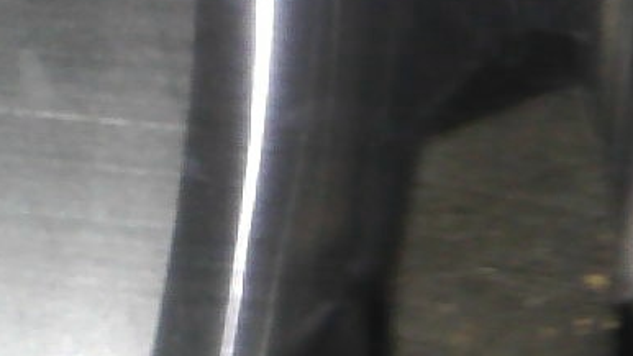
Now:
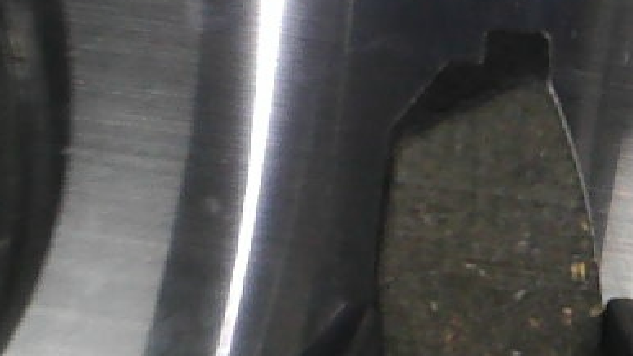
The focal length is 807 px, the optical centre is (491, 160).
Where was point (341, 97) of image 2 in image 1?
[289, 172]
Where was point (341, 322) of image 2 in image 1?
on the gripper
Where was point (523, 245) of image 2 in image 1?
moved
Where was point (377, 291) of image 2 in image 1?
on the gripper
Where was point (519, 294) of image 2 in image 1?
moved
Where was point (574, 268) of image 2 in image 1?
moved
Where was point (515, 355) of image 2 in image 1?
moved
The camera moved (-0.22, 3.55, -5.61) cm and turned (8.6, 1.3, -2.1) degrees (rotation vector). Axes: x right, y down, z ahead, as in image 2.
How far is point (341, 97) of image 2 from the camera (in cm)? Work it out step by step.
Match in image 1: (289, 172)
Lens distortion: small
Corrected for the turn = (289, 172) rotated by (-8.6, -1.3, 2.1) degrees = (264, 287)
Shift in y = 287 - 97 = 190 px
Pixels from centre = 287 - 160 = 127 px
Depth = (focal length × move down - pixels from centre × move ahead) / shift = (807 × 3.55 - 127 × (-5.61)) / 190 = (2864.85 - (-712.47)) / 190 = 3577.32 / 190 = 18.8 cm
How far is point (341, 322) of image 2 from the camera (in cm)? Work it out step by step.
Match in image 1: it moves with the camera, so can't triangulate
Depth ≈ 10.8 cm
